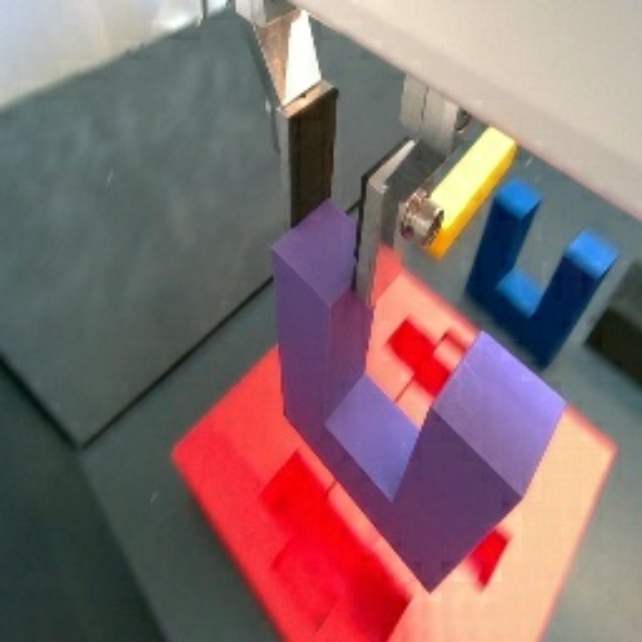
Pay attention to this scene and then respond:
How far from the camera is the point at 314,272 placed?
0.491 ft

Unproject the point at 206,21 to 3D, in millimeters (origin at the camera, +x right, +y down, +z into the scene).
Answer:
(-107, -227, 390)

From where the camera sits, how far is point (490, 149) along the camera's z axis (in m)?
0.501

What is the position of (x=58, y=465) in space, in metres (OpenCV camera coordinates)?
(-0.197, 0.082, 0.301)

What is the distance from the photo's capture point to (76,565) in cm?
24.4

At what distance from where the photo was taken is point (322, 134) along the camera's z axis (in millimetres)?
146

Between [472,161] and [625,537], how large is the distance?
33.5cm

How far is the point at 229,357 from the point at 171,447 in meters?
0.084

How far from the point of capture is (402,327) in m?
0.351

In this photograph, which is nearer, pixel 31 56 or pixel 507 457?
pixel 507 457

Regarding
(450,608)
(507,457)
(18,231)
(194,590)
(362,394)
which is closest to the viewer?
(507,457)

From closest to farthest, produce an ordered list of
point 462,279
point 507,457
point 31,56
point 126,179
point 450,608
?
point 507,457, point 450,608, point 126,179, point 462,279, point 31,56

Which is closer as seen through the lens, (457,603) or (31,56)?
(457,603)

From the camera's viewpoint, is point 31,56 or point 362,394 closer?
point 362,394

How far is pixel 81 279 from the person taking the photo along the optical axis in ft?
1.097

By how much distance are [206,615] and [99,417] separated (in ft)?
0.525

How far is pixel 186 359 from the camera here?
15.24 inches

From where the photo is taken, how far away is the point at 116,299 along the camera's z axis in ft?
1.146

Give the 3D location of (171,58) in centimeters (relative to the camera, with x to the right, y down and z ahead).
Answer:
(-13.6, -19.0, 37.3)

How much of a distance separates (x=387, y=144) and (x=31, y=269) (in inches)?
16.25

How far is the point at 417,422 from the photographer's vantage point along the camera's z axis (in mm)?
305

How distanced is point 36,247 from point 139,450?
152mm

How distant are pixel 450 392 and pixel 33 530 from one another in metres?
0.246
